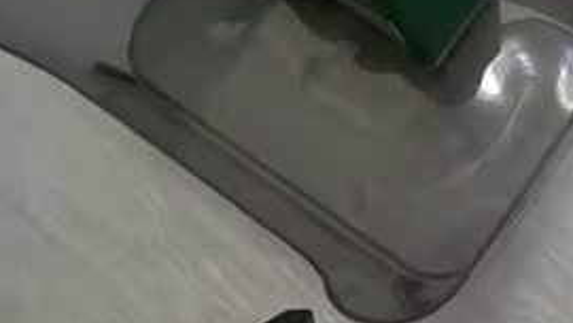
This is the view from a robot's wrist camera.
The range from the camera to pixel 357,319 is 25 cm.
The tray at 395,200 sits 25 cm from the camera.
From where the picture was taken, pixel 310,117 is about 28 cm away.
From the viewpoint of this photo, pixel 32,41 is 26 cm away.
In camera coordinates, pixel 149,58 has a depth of 31 cm.
